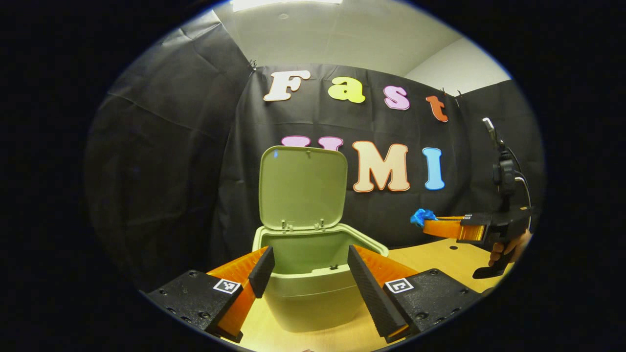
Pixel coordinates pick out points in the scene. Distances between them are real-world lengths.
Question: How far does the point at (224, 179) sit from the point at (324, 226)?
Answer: 25.6 inches

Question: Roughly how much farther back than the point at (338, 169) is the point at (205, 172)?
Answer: 10.0 inches

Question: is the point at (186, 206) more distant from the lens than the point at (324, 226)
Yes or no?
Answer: yes

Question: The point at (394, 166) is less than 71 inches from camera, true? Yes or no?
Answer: yes

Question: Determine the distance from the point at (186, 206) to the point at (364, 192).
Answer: 32.3 inches

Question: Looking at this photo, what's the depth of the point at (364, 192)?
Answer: 29.4 inches

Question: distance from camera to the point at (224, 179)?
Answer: 28.9 inches

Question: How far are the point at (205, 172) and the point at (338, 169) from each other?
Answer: 23.8 inches

